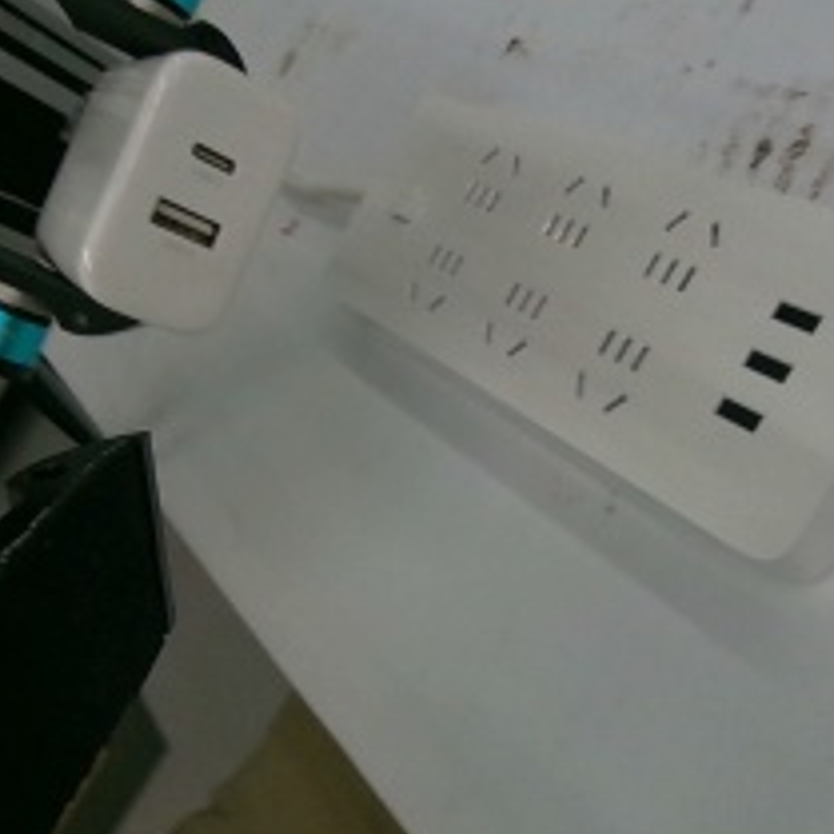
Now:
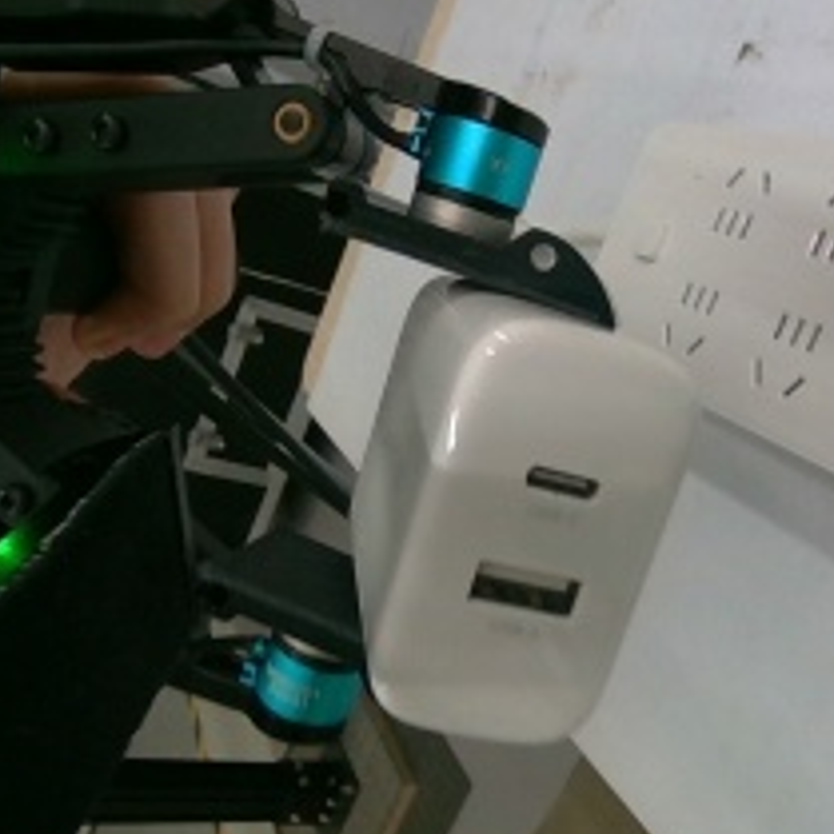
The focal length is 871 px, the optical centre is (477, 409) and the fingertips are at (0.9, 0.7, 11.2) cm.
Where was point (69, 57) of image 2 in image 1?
out of view
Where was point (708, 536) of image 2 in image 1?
[427, 480]
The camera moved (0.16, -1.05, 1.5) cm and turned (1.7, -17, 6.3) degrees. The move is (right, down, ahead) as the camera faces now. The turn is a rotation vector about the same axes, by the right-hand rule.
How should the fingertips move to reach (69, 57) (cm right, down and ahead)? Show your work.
Match in image 1: out of view, so can't triangulate
Estimated depth ≈ 10.5 cm
Right of the camera = (x − centre x) × depth ÷ focal length = (69 − 477) × 10.5 ÷ 871 = -4.9 cm
Down from the camera = (y − centre y) × depth ÷ focal length = (57 − 409) × 10.5 ÷ 871 = -4.2 cm
Offset = (right, down, depth) − fingertips = (-4.9, -4.2, 10.5) − (0.9, 0.7, 11.2) = (-5.8, -4.9, -0.7) cm
Between the fingers? no
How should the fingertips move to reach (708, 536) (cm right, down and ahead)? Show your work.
Match in image 1: (427, 480)
Lens distortion: small
Without the rotation = (427, 480) rotated by (-1.7, 17, -6.3) degrees = (699, 499)
Parallax in y = 499 − 536 = -37 px
Pixels from centre = 499 − 409 = 90 px
Depth = (focal length × move down − pixels from centre × move ahead) ÷ parallax = (871 × (-1.05) − 90 × 1.5) ÷ (-37) = (-914.55 − 135) ÷ (-37) = -1049.55 ÷ (-37) = 28.4 cm
Right of the camera = (x − centre x) × depth ÷ focal length = (708 − 477) × 28.4 ÷ 871 = 7.5 cm
Down from the camera = (y − centre y) × depth ÷ focal length = (536 − 409) × 28.4 ÷ 871 = 4.1 cm
Offset = (right, down, depth) − fingertips = (7.5, 4.1, 28.4) − (0.9, 0.7, 11.2) = (6.6, 3.4, 17.2) cm
Between the fingers? no
